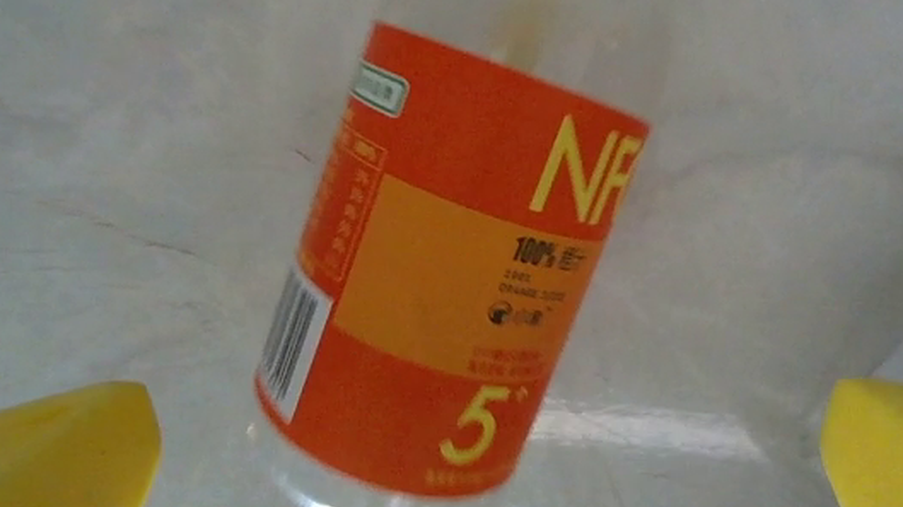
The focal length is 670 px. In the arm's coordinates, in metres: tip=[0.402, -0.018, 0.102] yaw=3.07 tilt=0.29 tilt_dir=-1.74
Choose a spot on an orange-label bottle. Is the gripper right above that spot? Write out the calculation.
Orange-label bottle: pixel (458, 297)
Where the gripper would land: (485, 353)
Offset right in the picture ≈ -0.004 m
Offset up in the picture ≈ 0.010 m
Picture right, in the arm's axes = (cos(yaw), sin(yaw)) = (cos(3.07), sin(3.07)) = (-0.997, 0.072)
Picture up, in the arm's axes = (-sin(yaw), cos(yaw)) = (-0.072, -0.997)
Move = offset right × picture right + offset up × picture up = -0.004 × (-0.997, 0.072) + 0.010 × (-0.072, -0.997) = (0.003, -0.010) m
New position = tip + move = (0.402, -0.018) + (0.003, -0.010) = (0.405, -0.028) m
Length of the move = √(0.003² + (-0.010)²) = 0.010 m
Lined up (within 0.02 m)? 0.010 < 0.02, so yes
